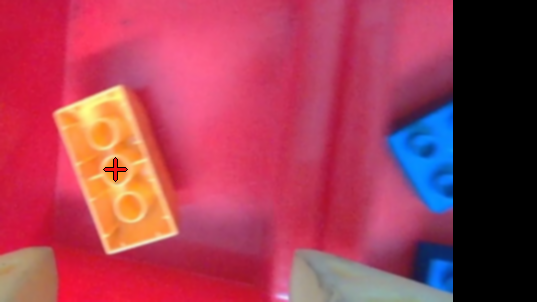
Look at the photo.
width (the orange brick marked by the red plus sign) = 1.4 inches
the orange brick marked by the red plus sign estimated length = 2.5 inches
